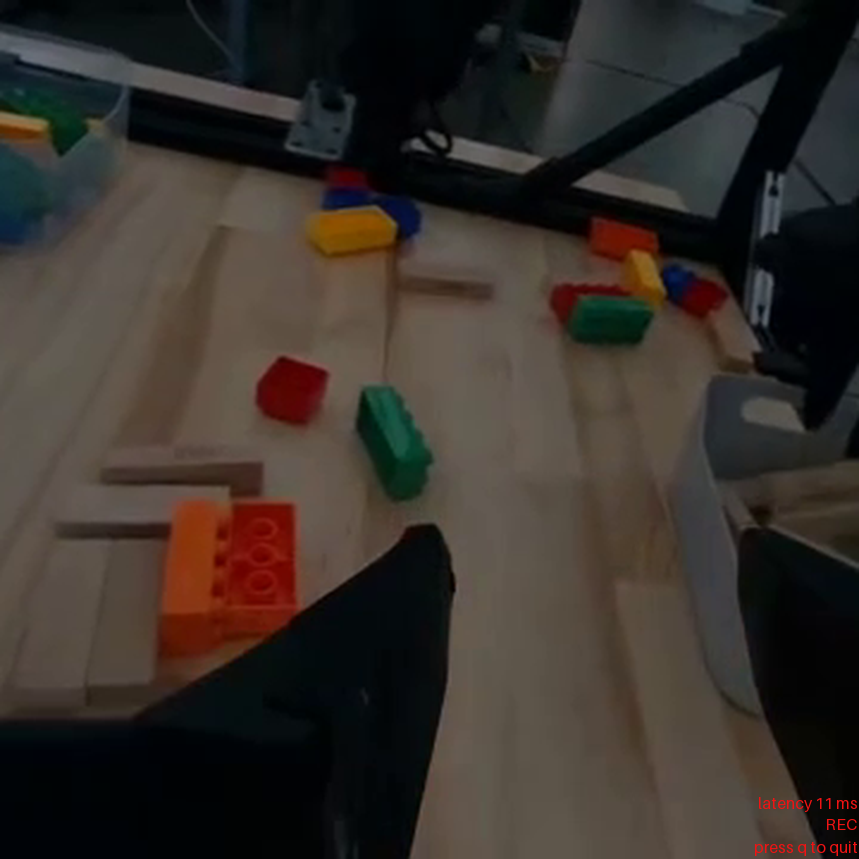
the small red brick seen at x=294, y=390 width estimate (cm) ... 3.9
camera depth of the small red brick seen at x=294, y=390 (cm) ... 45.2
